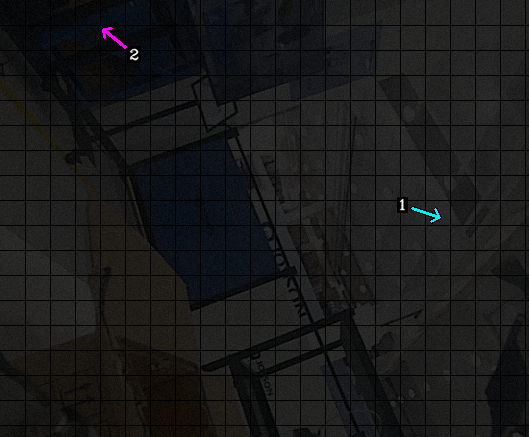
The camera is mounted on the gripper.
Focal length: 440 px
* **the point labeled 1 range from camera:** 18.3 ft.
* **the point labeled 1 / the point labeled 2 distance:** 14.1 ft.
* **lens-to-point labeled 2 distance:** 10.4 ft.
